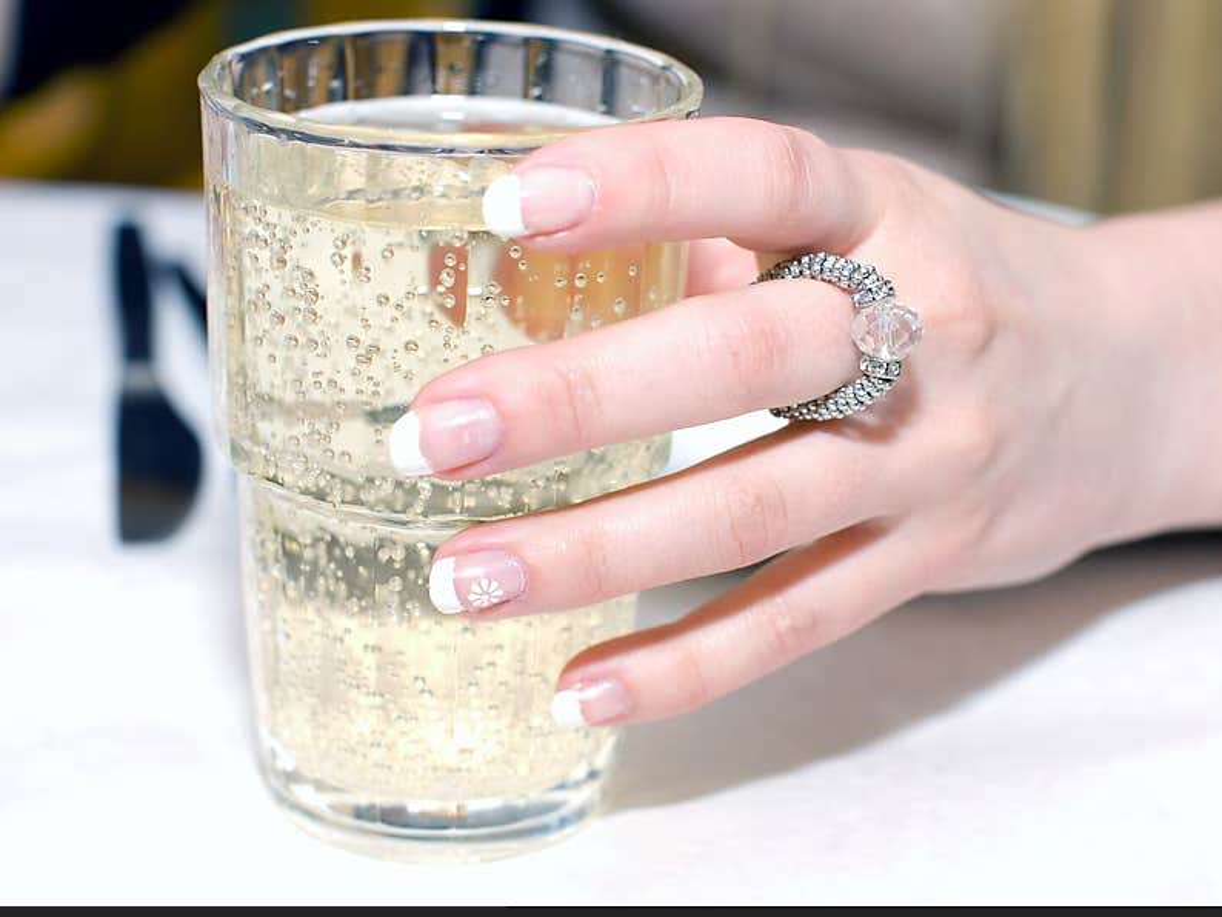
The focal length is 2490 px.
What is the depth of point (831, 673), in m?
0.44
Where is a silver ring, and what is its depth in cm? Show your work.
Location: (867, 331)
Edge pixels: (848, 257), (864, 410)
Size in pixels = √((864 - 848)² + (410 - 257)²) = 154 px
True size ≈ 2.3 cm
Distance from the camera = focal length · true size / size in pixels = 2490 · 2.3 / 154 = 37.2 cm
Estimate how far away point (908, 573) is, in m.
0.41
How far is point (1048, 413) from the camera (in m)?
0.43
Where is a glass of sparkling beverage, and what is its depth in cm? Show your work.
Location: (353, 360)
Edge pixels: (402, 22), (408, 853)
Size in pixels = √((408 - 402)² + (853 - 22)²) = 831 px
True size ≈ 12.3 cm
Distance from the camera = focal length · true size / size in pixels = 2490 · 12.3 / 831 = 36.9 cm
